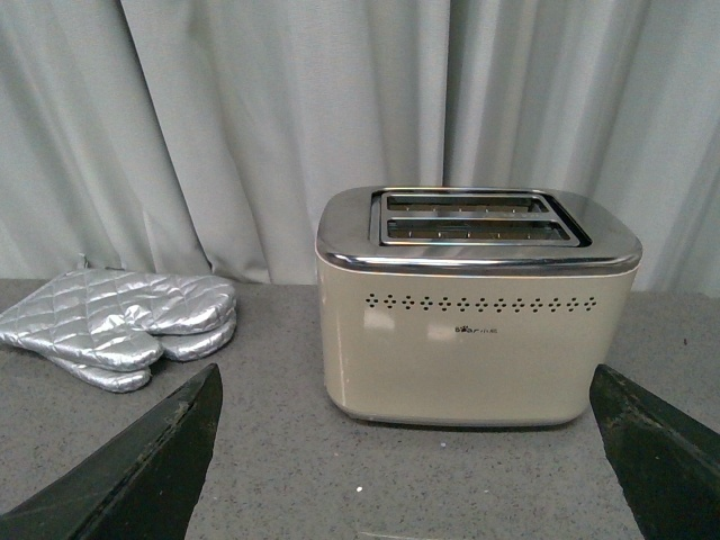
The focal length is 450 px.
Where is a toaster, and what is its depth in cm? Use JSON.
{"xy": [479, 326], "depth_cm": 33.7}
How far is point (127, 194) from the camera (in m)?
0.57
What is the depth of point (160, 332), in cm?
49.0
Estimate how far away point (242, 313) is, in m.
0.56
